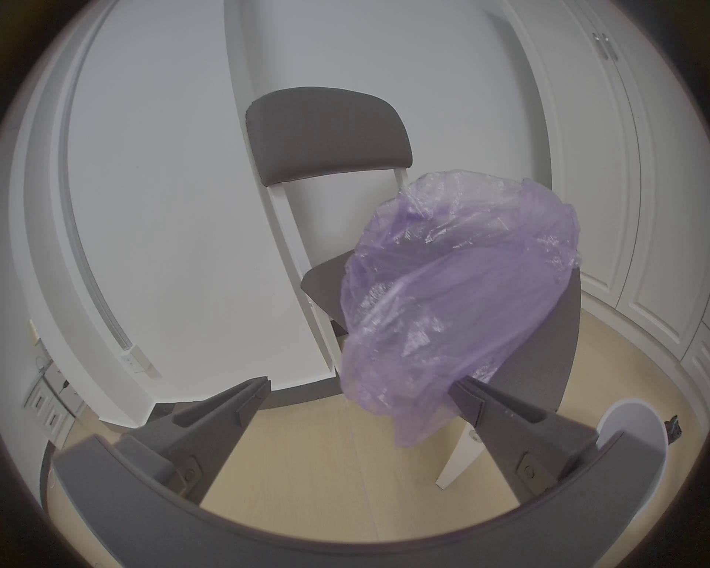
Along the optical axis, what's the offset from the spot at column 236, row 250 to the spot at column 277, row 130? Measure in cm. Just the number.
-9

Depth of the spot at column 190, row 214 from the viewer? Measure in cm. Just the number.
30

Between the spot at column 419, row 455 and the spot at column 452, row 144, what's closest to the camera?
spot at column 419, row 455

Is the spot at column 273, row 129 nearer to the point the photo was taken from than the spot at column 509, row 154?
yes

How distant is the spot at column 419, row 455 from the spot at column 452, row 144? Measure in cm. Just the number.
102

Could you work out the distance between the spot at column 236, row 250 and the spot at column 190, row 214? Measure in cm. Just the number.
13

